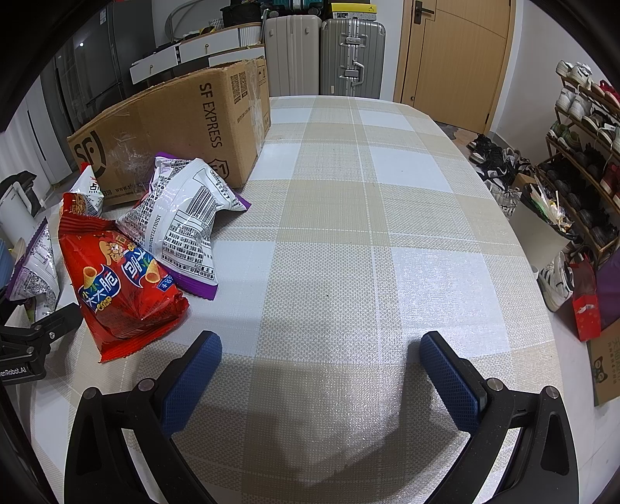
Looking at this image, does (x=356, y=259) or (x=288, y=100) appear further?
(x=288, y=100)

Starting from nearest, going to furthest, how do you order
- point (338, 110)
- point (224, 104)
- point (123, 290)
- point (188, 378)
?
point (188, 378), point (123, 290), point (224, 104), point (338, 110)

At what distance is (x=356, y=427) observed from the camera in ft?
0.324

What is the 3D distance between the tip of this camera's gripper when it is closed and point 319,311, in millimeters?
14

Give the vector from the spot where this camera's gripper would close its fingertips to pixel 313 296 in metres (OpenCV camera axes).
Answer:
(-0.005, -0.020, 0.013)

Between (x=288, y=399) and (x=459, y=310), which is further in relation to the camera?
(x=459, y=310)

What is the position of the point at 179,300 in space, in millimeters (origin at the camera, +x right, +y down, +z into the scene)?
(-83, 18, 122)

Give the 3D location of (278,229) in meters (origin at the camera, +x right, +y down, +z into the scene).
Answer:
(-0.031, -0.029, 0.174)

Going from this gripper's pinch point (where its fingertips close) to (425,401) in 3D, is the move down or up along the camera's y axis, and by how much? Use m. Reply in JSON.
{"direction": "down", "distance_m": 0.034}

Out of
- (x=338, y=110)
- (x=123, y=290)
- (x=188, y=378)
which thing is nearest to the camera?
(x=188, y=378)

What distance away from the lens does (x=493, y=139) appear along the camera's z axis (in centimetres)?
157.1

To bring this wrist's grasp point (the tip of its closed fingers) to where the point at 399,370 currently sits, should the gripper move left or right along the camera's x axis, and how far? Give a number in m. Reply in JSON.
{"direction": "right", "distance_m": 0.042}

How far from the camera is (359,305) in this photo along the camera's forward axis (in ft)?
0.454

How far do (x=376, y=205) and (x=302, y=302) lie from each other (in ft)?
0.347

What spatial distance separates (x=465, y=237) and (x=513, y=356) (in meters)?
0.104

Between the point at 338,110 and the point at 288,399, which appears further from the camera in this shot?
the point at 338,110

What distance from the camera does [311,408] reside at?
4.13 inches

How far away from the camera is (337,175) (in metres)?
0.215

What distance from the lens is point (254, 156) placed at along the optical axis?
0.220 m

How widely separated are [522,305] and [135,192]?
1.228ft

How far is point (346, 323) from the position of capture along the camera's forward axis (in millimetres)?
132

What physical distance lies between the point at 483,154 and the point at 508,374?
66.39 inches

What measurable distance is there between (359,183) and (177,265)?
0.167m

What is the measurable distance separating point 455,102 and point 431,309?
2.273 m

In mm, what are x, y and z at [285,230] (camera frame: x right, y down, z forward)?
(-26, -29, 173)

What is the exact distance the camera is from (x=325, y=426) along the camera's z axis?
9.9 centimetres

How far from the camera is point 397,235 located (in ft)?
0.562
